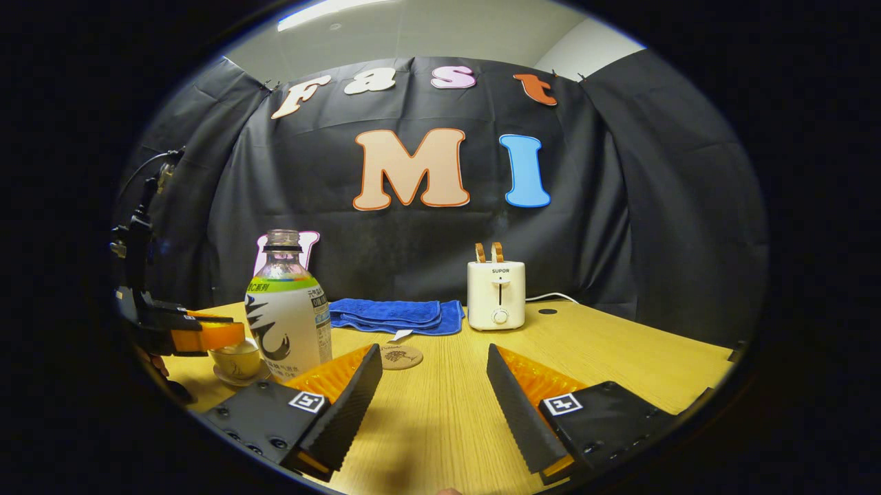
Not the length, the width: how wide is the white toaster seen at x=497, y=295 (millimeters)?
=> about 126 millimeters
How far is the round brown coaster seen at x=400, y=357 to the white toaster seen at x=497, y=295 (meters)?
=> about 0.242 meters
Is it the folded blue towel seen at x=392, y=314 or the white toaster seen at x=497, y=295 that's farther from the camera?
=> the folded blue towel
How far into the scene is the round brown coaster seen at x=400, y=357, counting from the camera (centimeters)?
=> about 34.1 centimeters
